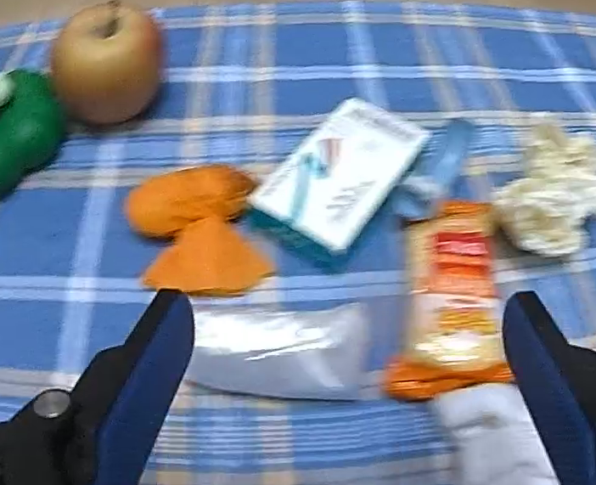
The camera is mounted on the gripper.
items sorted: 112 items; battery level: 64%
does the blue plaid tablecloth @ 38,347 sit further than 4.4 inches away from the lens Yes
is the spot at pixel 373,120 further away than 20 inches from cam No
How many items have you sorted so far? 112 items
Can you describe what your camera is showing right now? Between the two gripper fingers and beyond them, a blue plaid cloth is scattered with a fruit, a small box, a snack packet, an orange cloth-like item, a clear plastic item and some crumpled pieces, with a green object at the left edge.
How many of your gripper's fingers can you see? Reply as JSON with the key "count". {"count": 2}
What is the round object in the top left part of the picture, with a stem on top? It looks like an apple with yellowish and reddish skin.
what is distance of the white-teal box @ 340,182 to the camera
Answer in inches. It's 9.4 inches away.
